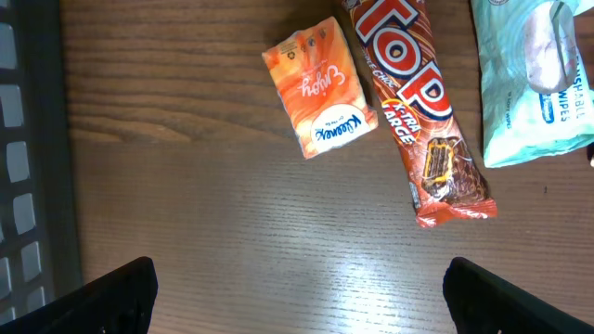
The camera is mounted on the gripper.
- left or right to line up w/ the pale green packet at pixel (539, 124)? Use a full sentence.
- Horizontally, the pale green packet at pixel (539, 124) is offset from the gripper to the right.
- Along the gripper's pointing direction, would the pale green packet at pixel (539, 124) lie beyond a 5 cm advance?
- yep
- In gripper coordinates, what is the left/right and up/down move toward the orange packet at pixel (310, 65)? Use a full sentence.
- Aligning the claw with the orange packet at pixel (310, 65) in the gripper frame takes 7 mm to the right and 47 mm up.
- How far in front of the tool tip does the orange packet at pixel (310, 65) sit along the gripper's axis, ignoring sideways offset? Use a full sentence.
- Measured along the approach axis, the fingertips are short of the orange packet at pixel (310, 65) by 121 mm.
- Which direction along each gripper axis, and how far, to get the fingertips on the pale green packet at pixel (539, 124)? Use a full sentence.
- Using the gripper's own axes, the move from the fingertips to the pale green packet at pixel (539, 124) is 134 mm to the right, 21 mm up and 88 mm forward.
